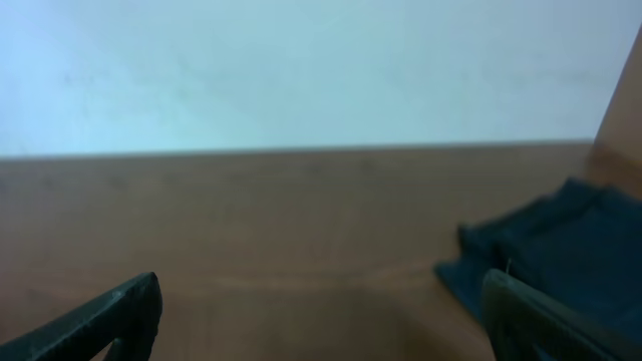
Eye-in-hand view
Query: Tell me if the navy cloth at column 565, row 244 is further right than the fingers.
[A] No
[B] Yes
Result: B
Query: How far in the gripper's pointing direction does the navy cloth at column 565, row 244 lie beyond the fingertips?
[A] 10 cm
[B] 5 cm
[C] 22 cm
Result: C
